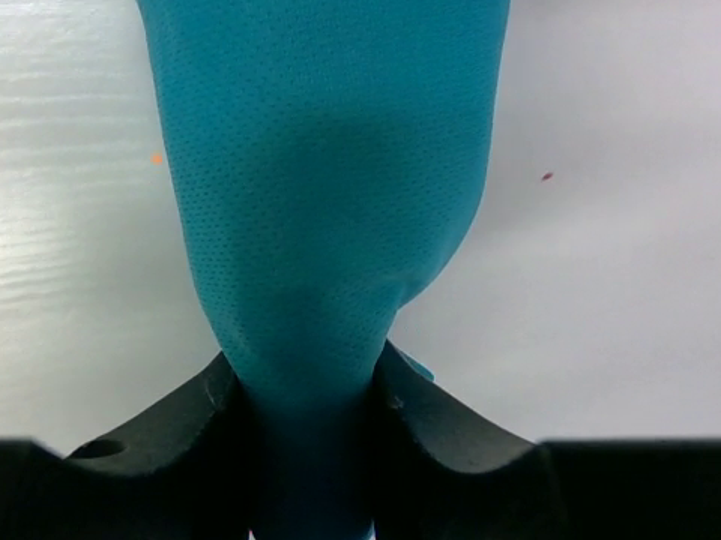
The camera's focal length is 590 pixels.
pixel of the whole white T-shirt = No whole white T-shirt visible.
the teal t-shirt located at (323,167) depth = 101 millimetres.
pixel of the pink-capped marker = Not visible.
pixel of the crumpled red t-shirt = Not in this picture.
